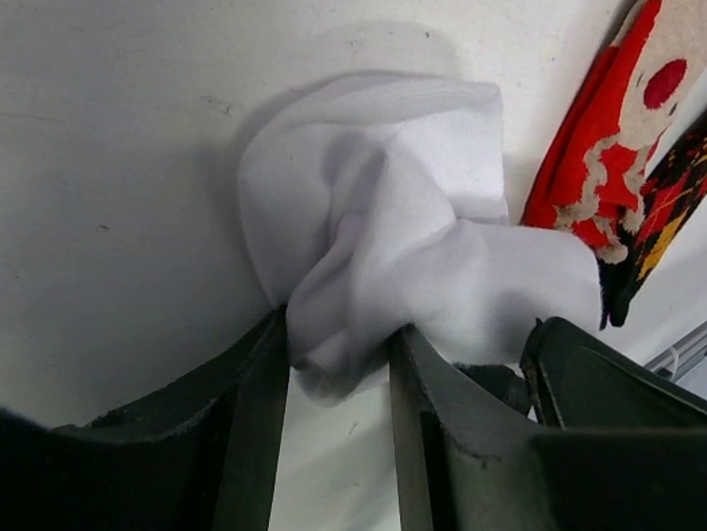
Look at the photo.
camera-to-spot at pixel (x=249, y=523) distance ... 99 mm.
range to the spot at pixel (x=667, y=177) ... 279 mm.
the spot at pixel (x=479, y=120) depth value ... 149 mm.
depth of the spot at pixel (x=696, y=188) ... 313 mm.
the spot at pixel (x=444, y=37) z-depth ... 142 mm.
